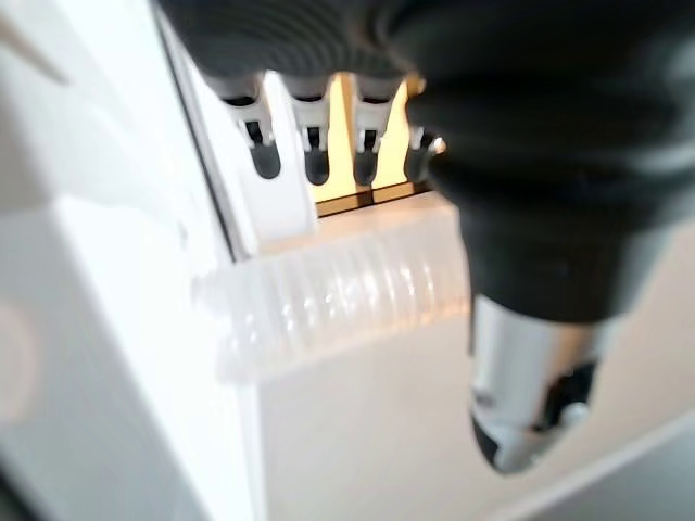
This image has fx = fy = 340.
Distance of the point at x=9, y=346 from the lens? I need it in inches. 2.5
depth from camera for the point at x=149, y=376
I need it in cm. 8.8
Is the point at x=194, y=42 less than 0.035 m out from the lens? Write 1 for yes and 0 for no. 0
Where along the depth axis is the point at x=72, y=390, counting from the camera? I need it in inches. 2.9
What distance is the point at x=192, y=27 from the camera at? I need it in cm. 6.8
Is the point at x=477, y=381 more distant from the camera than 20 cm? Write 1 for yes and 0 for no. 0
